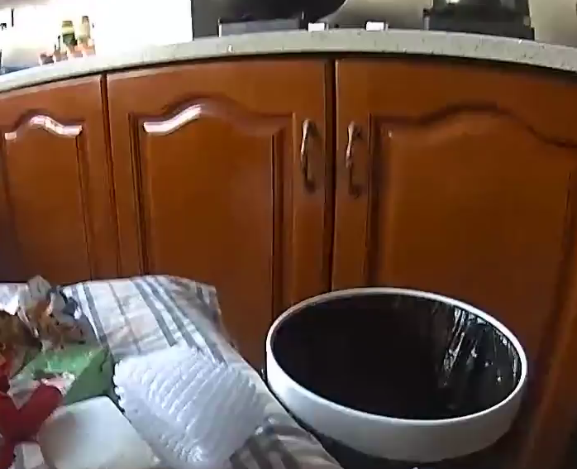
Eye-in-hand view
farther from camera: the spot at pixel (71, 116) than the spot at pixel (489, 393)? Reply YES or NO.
YES

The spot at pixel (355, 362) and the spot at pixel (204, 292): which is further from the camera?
The spot at pixel (204, 292)

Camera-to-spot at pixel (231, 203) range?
0.874 m

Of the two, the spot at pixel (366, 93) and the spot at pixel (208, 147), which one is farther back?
The spot at pixel (208, 147)

